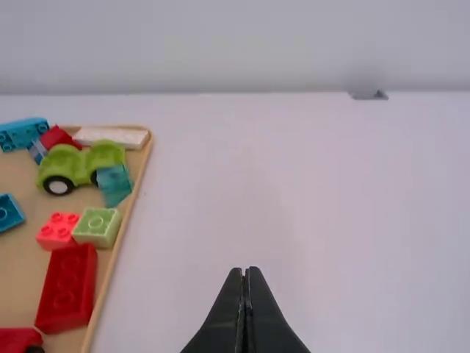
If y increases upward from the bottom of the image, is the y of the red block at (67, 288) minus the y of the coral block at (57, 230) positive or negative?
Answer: negative
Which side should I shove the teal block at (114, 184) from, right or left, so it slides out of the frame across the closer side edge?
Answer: right
